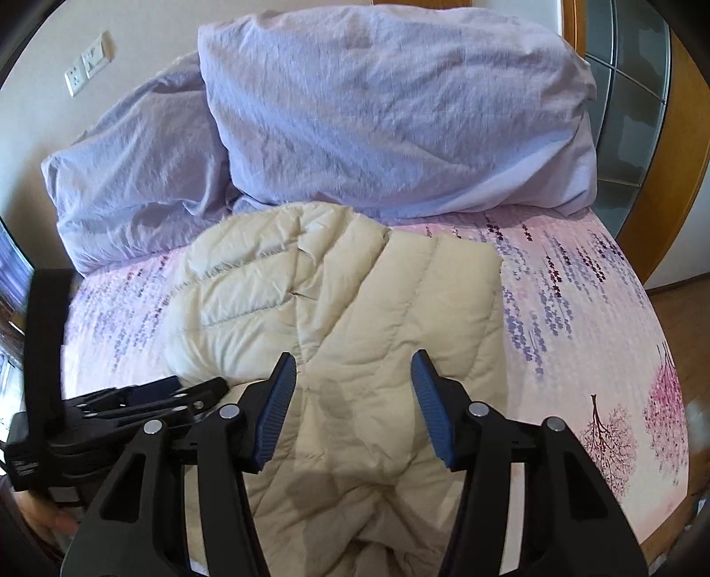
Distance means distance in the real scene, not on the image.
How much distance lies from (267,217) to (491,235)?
0.970 ft

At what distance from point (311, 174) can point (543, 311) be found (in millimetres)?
329

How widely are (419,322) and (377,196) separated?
0.790 ft

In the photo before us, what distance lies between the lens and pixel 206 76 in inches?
9.75

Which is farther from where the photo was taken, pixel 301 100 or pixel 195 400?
pixel 301 100

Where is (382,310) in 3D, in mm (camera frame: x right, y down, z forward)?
(16, 12, 153)

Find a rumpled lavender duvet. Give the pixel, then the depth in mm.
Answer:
(377, 120), 271 mm

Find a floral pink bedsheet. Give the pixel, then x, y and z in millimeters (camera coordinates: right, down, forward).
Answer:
(577,289), at (292, 1, 269)

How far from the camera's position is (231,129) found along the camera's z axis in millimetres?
292

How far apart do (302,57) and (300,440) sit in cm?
36.5

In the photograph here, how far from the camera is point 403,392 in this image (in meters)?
0.128

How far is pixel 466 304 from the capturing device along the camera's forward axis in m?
0.142

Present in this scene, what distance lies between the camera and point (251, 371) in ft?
0.538

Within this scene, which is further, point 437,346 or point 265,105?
point 265,105

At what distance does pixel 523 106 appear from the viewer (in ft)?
0.761

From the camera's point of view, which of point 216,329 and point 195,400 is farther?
point 216,329

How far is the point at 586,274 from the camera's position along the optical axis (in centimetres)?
28.0

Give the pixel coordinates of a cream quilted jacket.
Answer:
[337,311]

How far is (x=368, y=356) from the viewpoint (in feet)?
0.468

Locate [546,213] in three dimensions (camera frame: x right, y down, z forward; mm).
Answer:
(322, -126, 362)
